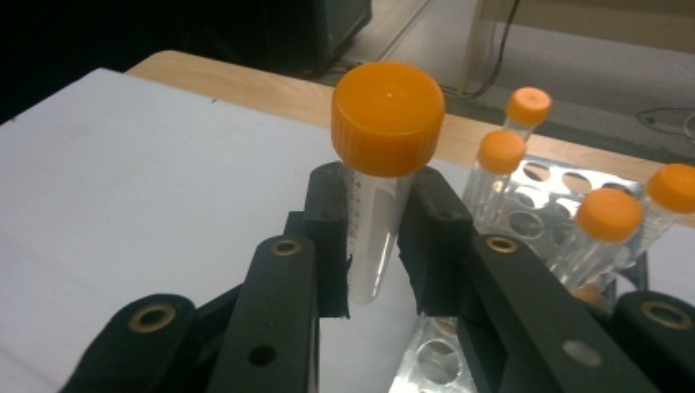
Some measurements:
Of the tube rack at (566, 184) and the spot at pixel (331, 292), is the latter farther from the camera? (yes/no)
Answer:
no
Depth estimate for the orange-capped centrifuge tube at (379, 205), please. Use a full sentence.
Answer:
The orange-capped centrifuge tube at (379, 205) has a depth from the camera of 73 millimetres.
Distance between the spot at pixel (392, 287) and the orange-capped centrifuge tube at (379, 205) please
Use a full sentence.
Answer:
The distance of the spot at pixel (392, 287) from the orange-capped centrifuge tube at (379, 205) is about 200 millimetres.
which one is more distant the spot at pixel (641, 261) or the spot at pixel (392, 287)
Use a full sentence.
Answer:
Of the spot at pixel (641, 261) and the spot at pixel (392, 287), the camera is farther from the spot at pixel (392, 287).
